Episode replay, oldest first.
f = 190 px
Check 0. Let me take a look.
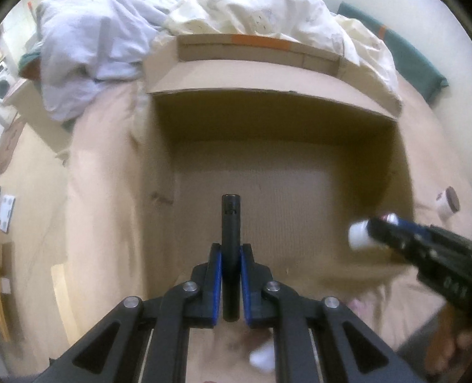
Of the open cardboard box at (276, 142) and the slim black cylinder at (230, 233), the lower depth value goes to the slim black cylinder.
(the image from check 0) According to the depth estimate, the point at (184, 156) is 9.2 inches from the camera.
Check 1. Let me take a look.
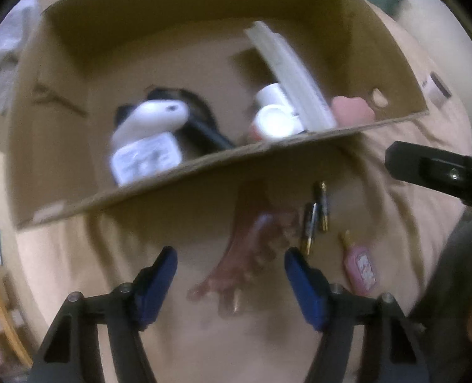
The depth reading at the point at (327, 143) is 6.3 inches.
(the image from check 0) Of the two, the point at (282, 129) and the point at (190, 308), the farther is the point at (282, 129).
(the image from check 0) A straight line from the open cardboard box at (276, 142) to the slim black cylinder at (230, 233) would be 6.7 inches long.
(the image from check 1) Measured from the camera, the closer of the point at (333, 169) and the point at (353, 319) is the point at (353, 319).
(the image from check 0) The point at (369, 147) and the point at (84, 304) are 18.2 inches apart.
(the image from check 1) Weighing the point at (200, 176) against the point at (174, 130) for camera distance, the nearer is the point at (174, 130).
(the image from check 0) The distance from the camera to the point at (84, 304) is 6.7 inches.
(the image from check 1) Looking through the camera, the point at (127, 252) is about 5.0 inches away.
